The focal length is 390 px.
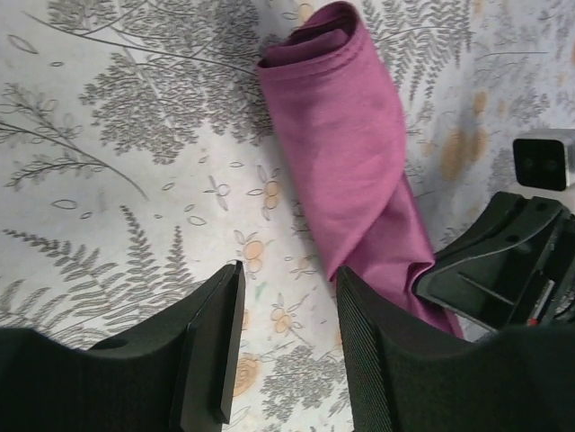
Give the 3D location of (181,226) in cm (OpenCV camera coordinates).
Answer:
(-5.2, 0.5, 19.1)

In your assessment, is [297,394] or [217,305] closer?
[217,305]

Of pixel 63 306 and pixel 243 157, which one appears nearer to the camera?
pixel 63 306

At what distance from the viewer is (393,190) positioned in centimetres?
21.9

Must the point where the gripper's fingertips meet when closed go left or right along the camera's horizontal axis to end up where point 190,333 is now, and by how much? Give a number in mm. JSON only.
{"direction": "left", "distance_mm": 20}

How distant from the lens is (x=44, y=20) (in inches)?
5.49

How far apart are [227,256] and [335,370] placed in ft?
0.49

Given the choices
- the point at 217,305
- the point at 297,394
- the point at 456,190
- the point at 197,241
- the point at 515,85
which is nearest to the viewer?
the point at 217,305

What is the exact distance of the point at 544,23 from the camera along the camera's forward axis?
385 millimetres

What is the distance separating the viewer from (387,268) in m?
0.24

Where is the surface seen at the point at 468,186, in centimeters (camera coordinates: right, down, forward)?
(17.3, -2.8, 36.6)

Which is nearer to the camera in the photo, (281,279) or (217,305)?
(217,305)

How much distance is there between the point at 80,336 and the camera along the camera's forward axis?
0.568 ft

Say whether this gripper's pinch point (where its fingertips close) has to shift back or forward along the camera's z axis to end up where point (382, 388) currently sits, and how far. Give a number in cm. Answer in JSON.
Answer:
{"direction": "back", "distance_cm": 8.1}

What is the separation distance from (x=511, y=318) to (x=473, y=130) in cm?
17.4

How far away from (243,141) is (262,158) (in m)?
0.02

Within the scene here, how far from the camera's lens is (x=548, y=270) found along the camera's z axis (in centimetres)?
25.7

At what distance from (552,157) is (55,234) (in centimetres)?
31.8

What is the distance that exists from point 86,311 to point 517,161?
31.4 centimetres

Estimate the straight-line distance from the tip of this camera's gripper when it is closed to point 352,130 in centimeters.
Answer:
8.0

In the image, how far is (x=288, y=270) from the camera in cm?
24.5

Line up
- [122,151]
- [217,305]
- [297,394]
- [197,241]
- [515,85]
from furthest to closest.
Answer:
[515,85] → [297,394] → [197,241] → [122,151] → [217,305]

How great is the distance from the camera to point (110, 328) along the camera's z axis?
0.18m

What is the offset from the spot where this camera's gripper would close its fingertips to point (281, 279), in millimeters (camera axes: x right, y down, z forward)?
(-4, 19, 93)

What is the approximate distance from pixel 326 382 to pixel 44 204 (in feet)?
0.77

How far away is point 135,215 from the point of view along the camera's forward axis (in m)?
0.18

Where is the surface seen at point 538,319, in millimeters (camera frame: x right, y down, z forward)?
(167, 68, 251)
